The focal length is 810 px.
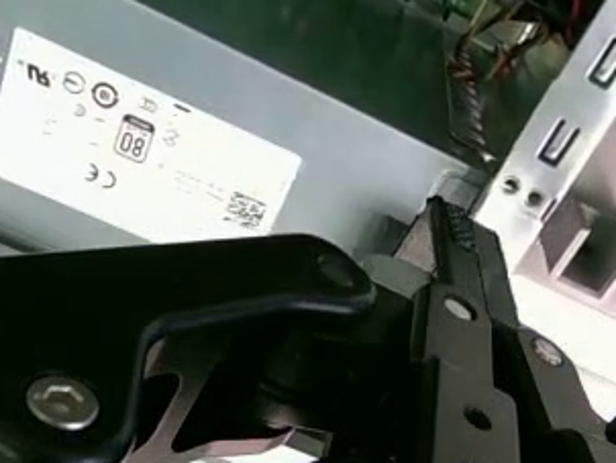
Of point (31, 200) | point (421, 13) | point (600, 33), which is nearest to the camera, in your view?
point (600, 33)

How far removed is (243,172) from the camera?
22.2cm

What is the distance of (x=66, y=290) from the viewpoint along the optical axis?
9.2cm

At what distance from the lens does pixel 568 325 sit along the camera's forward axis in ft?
1.344

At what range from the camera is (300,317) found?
0.108 metres

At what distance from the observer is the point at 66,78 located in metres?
0.217

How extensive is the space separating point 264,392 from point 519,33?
21.5cm

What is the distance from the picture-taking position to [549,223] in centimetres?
37.2

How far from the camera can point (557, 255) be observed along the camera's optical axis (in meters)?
0.347

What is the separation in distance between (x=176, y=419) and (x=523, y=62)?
0.204 meters

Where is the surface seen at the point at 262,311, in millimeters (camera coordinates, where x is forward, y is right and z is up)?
(104, -6, -10)

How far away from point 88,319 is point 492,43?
231 millimetres

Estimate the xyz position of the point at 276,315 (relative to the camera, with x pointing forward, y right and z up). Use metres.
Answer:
(0.105, -0.004, -0.011)

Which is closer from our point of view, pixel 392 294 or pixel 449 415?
pixel 449 415

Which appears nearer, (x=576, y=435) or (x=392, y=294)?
(x=576, y=435)

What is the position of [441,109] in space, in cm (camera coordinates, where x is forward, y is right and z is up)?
(24.3, 4.0, 3.6)

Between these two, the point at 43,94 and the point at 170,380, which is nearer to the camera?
the point at 170,380

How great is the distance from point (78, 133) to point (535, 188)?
0.120 metres

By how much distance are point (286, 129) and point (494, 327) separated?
0.102 metres

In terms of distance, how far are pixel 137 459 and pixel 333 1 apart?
0.233 metres

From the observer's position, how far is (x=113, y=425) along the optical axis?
0.077m

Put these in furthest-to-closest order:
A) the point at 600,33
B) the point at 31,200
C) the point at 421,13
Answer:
the point at 421,13 → the point at 31,200 → the point at 600,33

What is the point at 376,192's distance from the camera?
219mm
